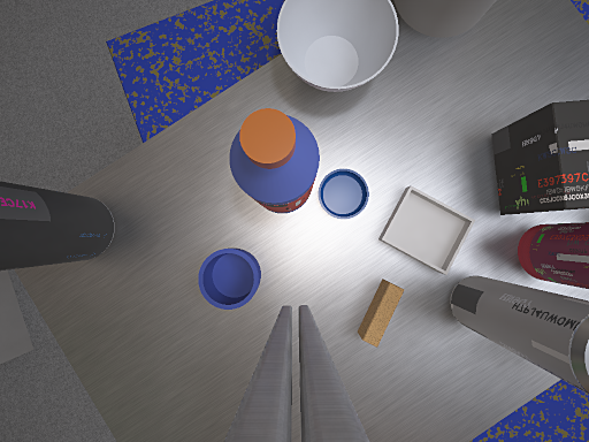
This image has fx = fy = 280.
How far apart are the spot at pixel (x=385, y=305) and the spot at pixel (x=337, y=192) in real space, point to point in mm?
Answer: Approx. 119 mm
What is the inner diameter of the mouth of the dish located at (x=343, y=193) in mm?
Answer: Approx. 47 mm
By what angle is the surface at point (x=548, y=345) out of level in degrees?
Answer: Approx. 90 deg
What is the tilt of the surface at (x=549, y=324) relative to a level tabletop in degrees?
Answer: Approx. 90 deg
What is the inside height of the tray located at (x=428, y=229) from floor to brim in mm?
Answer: Approx. 10 mm
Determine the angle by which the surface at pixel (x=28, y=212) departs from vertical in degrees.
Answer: Approx. 0 deg
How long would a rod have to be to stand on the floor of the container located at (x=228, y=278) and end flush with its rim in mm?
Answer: Approx. 26 mm
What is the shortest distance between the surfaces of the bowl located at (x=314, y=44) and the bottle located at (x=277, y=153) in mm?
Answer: Approx. 52 mm
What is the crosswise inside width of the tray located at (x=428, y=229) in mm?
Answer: Approx. 56 mm
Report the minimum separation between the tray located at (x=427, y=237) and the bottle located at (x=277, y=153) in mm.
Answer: Approx. 83 mm
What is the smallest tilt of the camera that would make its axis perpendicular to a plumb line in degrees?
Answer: Approx. 87 deg
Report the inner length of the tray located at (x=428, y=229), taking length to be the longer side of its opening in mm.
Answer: Approx. 66 mm
